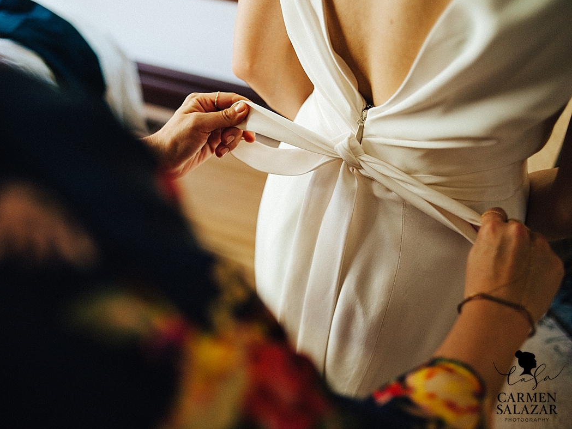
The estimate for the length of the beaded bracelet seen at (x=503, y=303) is 0.06 m.
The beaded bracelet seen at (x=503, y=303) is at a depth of 0.46 m.
